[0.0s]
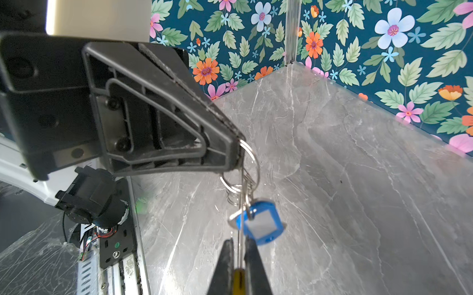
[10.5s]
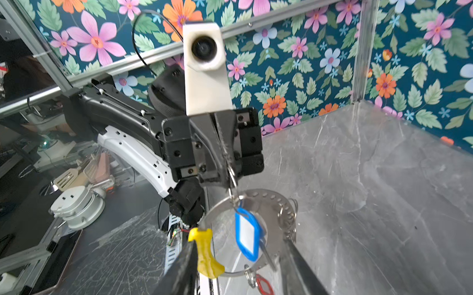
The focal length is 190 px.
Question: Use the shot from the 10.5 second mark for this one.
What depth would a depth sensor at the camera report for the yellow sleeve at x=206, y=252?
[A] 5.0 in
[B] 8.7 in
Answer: [A] 5.0 in

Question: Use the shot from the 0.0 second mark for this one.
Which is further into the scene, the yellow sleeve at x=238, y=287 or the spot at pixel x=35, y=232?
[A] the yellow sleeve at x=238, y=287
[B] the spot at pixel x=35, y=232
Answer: [B] the spot at pixel x=35, y=232

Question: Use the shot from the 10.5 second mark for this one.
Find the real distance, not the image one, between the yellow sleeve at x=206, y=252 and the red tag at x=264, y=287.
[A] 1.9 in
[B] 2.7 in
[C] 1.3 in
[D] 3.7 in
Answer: [B] 2.7 in

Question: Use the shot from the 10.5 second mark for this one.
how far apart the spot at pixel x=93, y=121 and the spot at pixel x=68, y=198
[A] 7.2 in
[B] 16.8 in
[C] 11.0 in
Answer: [B] 16.8 in

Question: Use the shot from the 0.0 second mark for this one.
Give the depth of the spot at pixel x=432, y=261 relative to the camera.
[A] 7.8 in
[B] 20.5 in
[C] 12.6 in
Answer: [C] 12.6 in

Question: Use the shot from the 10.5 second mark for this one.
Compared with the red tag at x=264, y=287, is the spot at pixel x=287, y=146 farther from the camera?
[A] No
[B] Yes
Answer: [B] Yes

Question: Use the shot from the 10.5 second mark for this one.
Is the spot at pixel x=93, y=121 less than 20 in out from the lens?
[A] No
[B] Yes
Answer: [B] Yes

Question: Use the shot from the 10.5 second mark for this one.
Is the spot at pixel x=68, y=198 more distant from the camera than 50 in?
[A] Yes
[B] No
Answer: [B] No

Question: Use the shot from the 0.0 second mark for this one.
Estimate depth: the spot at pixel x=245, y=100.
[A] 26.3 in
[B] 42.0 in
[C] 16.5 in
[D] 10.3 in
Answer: [A] 26.3 in

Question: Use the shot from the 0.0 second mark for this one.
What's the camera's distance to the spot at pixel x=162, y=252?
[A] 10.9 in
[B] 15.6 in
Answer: [B] 15.6 in

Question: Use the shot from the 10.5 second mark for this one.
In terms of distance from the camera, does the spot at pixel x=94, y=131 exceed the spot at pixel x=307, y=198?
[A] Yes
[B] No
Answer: [B] No

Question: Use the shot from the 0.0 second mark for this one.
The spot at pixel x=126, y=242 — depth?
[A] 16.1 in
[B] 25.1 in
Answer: [A] 16.1 in

